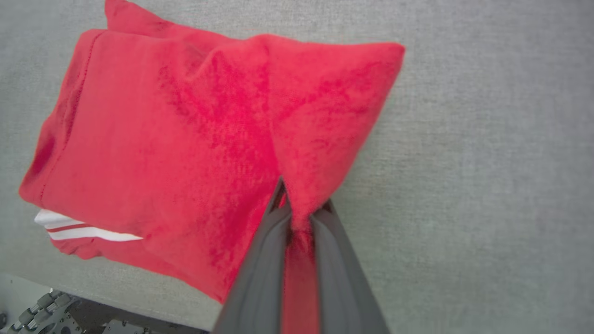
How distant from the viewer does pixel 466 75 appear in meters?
0.139

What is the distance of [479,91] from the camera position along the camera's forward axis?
0.137 metres

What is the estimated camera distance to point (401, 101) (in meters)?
0.143

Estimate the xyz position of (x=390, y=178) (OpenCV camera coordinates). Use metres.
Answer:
(0.057, 0.008, 0.139)

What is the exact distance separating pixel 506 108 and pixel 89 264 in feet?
1.043

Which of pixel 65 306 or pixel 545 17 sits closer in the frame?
pixel 545 17

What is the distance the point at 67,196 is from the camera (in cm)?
15.3

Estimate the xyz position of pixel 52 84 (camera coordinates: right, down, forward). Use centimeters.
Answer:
(-21.5, -7.1, 18.9)

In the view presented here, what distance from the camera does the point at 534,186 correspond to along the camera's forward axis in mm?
128

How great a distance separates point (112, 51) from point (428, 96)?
209 millimetres

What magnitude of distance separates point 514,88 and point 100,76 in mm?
268

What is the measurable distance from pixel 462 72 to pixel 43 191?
0.303 meters

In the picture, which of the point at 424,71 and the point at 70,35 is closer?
the point at 424,71

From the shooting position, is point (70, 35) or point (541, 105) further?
point (70, 35)

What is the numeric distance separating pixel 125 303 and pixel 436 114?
0.261 metres

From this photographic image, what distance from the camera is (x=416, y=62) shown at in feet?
0.474

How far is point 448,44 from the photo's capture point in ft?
0.471

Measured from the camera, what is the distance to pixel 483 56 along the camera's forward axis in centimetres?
14.0

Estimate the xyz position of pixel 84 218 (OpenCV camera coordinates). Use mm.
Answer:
(-147, 37, 152)

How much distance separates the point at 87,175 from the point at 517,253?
276mm

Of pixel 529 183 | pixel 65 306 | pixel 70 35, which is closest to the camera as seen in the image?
pixel 529 183

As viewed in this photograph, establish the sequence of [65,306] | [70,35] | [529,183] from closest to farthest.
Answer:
[529,183] < [70,35] < [65,306]

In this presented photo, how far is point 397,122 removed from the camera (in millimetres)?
141
